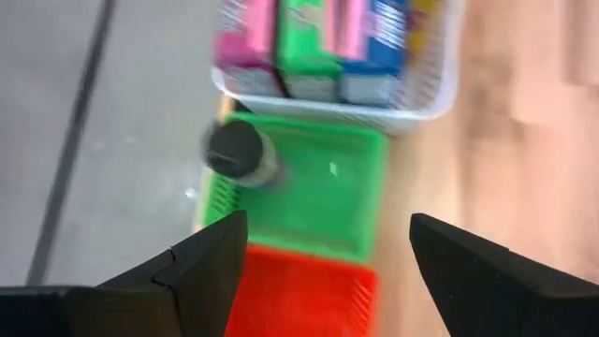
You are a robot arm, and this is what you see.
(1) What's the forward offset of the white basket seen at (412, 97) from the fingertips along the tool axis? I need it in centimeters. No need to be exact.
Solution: I'd say 19 cm.
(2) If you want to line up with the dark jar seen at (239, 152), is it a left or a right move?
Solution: left
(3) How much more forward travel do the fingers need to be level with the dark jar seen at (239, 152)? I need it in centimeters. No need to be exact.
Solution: About 12 cm.
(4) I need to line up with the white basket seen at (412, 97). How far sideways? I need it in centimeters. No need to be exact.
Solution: Maybe 9 cm right.
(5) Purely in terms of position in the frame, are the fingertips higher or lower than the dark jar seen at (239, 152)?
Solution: The fingertips are lower in the frame.
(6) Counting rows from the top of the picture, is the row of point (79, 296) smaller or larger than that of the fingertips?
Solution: The row number is larger for point (79, 296).
